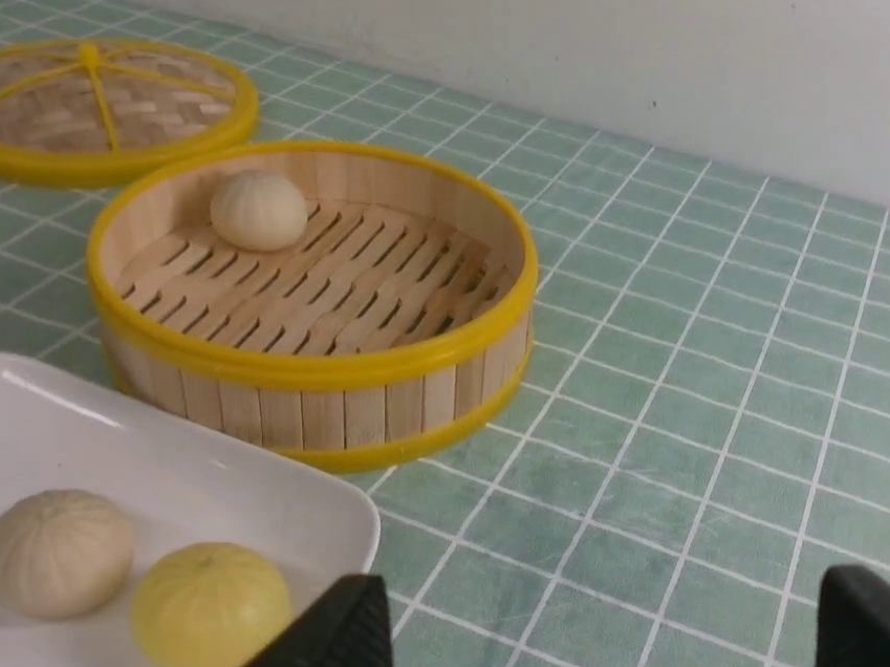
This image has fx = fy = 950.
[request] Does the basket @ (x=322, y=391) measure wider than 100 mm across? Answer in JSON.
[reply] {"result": true}
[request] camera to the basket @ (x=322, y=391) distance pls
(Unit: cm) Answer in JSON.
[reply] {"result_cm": 42}
